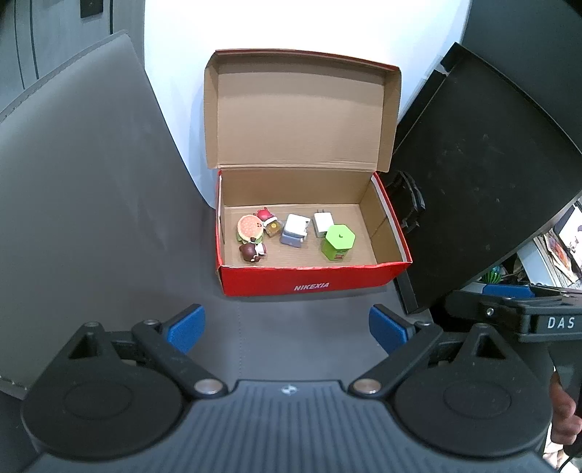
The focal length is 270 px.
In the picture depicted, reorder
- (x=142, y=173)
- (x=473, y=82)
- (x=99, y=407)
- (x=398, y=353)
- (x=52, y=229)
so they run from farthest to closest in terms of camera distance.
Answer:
(x=473, y=82), (x=142, y=173), (x=52, y=229), (x=398, y=353), (x=99, y=407)

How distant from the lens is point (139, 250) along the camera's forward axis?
0.28 m

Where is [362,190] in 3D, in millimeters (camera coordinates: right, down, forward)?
(168, -121, 584)

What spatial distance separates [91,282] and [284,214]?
0.44m

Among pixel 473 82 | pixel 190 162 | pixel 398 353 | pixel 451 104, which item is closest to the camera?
pixel 398 353

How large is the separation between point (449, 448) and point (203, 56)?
1.786ft

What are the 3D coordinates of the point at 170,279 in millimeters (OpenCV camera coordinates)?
(-149, 44, 338)

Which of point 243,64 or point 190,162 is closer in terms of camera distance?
point 243,64

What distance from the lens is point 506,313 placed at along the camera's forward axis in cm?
12.2

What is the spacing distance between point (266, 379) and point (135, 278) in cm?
25.3

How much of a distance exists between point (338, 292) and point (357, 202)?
228 mm

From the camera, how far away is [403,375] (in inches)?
2.61

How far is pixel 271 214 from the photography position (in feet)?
1.81

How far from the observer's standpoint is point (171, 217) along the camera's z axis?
1.222ft

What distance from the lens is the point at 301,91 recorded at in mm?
439

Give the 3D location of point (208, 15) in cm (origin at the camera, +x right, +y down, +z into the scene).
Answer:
(-12.6, -38.1, 32.7)

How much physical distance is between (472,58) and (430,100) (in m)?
0.14

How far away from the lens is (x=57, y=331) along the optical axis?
0.14 metres

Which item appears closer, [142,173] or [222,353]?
[142,173]

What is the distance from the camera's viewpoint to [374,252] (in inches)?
22.25

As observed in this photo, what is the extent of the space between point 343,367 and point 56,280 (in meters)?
0.42

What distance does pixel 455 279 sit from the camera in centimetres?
42.3

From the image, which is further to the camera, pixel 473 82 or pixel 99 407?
pixel 473 82
